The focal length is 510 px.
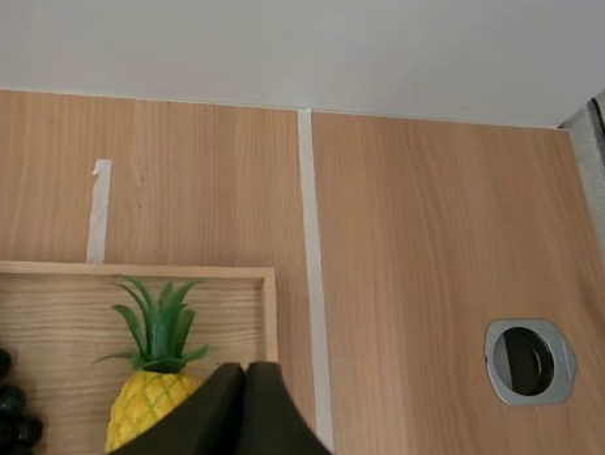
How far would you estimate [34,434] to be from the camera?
0.303 m

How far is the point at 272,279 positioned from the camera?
36.8 cm

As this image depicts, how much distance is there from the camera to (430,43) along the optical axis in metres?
0.388

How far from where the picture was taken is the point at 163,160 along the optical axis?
1.353 feet

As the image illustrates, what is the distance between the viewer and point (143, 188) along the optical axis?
400 millimetres

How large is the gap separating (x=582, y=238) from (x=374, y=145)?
0.694 feet

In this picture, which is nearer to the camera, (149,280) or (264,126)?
(149,280)

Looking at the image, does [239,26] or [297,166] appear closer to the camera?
[239,26]

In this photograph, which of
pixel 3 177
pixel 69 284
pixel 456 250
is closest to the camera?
pixel 69 284

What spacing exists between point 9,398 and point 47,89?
0.246 meters

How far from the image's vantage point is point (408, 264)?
16.53 inches

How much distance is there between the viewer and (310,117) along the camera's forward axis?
45.4 centimetres

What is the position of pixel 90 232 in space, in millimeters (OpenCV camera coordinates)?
(-159, 4, 380)

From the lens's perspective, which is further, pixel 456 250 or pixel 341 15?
pixel 456 250

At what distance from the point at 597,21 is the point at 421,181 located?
176 mm

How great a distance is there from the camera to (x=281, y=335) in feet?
1.244

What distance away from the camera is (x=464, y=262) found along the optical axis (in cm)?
43.1

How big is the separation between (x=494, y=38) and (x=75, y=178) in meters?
0.338

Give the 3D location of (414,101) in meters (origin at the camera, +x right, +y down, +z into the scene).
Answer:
(0.100, -0.113, 0.455)

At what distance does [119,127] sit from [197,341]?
18.8cm

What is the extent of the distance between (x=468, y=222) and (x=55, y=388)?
34.8cm

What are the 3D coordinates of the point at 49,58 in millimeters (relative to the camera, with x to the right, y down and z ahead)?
(-189, -127, 381)

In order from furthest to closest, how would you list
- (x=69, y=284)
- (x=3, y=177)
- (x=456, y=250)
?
(x=456, y=250) → (x=3, y=177) → (x=69, y=284)
